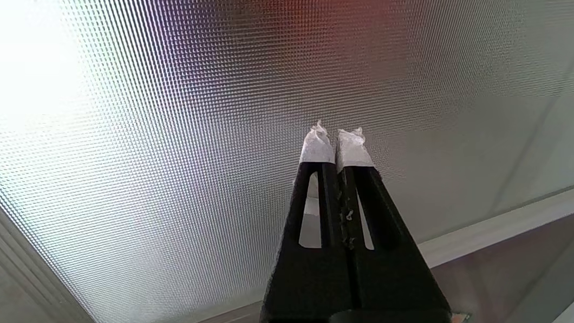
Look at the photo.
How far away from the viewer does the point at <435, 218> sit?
From the viewpoint of this photo, the point at <435, 218> is 40.0 centimeters away.
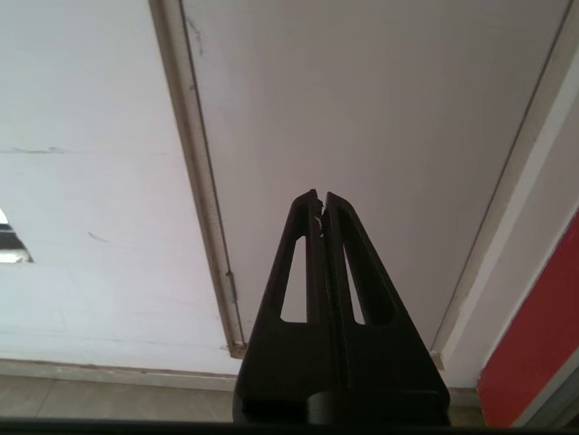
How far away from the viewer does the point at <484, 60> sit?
From the viewpoint of this photo, the point at <484, 60> is 54.6 centimeters away.
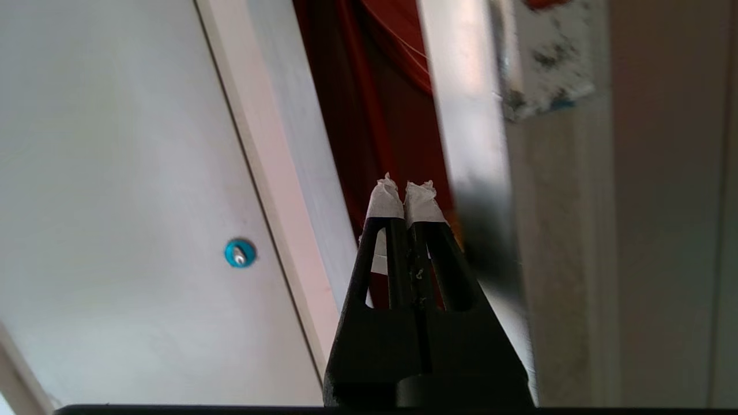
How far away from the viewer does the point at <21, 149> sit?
From the viewpoint of this photo, the point at <21, 149> is 55.4 centimeters away.
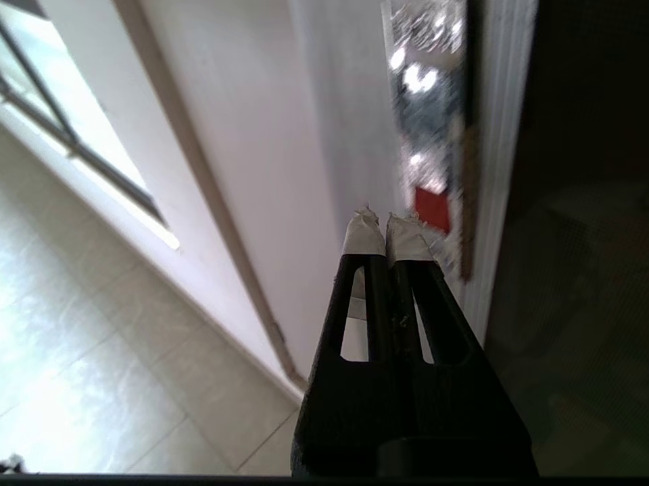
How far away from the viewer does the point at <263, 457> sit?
From the viewpoint of this photo, the point at <263, 457> is 146.0 centimeters away.
